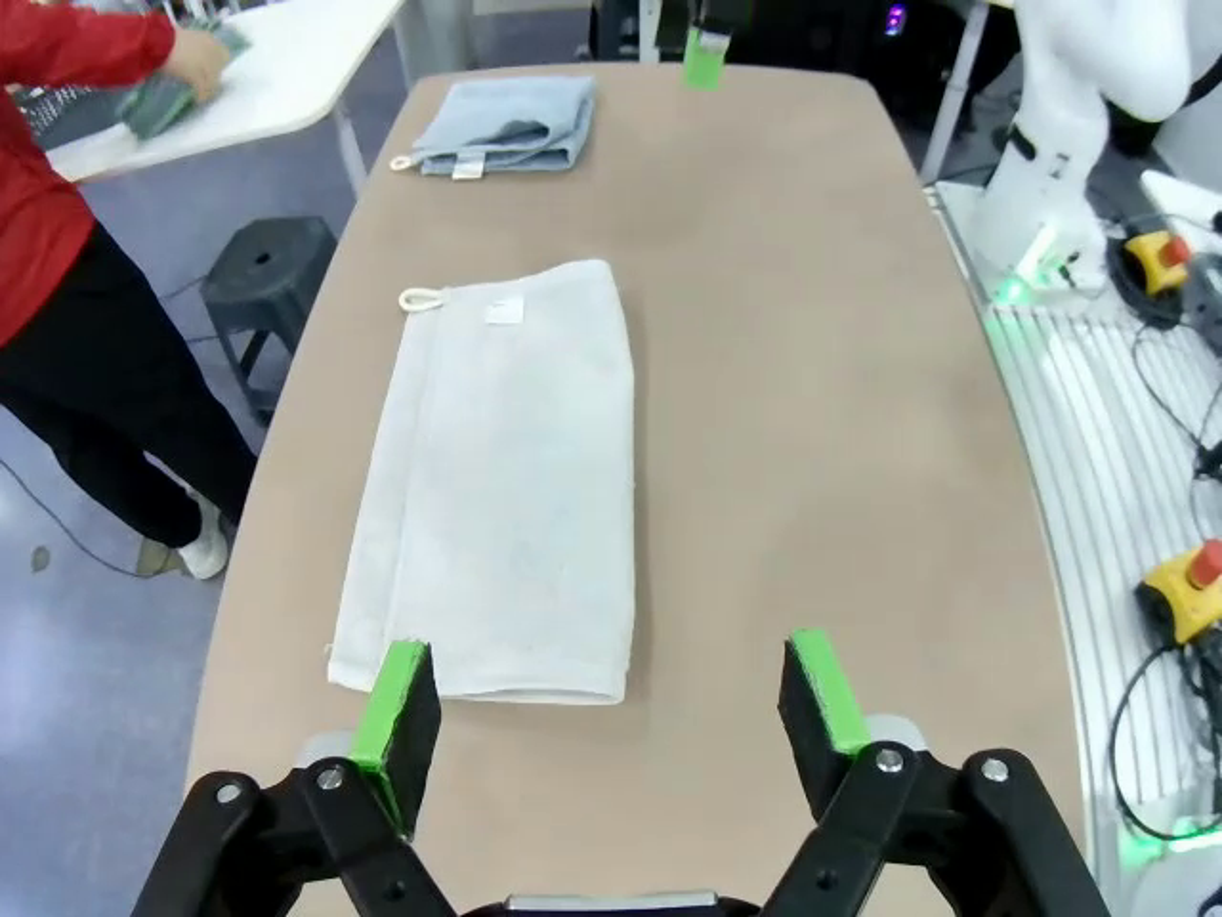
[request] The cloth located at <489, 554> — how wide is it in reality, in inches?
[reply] 7.5 in
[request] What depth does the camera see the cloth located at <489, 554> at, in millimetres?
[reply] 448 mm
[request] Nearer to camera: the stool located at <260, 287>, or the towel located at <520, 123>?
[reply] the towel
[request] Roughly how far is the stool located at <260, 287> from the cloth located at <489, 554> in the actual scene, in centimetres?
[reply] 109.3 cm
